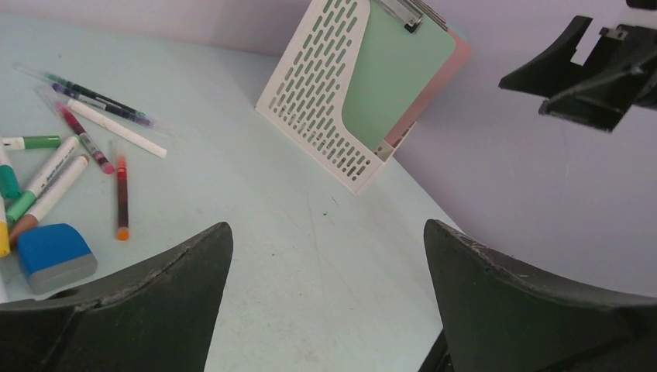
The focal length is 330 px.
Which side of the image centre has room free of the eraser at column 54, row 254, right or left? Answer: right
Which half of the photo, left or right, would you crop off to keep the markers at column 53, row 166? Answer: right
